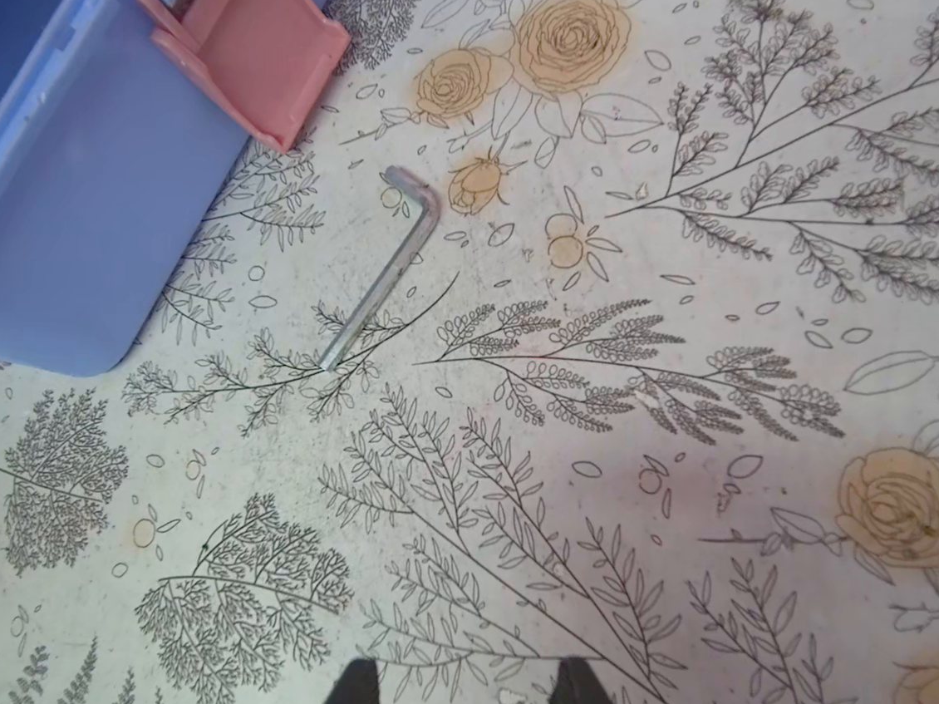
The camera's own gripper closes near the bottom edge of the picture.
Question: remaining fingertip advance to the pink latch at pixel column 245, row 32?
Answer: about 14.9 cm

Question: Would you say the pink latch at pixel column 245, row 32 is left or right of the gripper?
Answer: left

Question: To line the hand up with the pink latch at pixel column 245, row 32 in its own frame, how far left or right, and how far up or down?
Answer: left: 6.9 cm and up: 9.9 cm

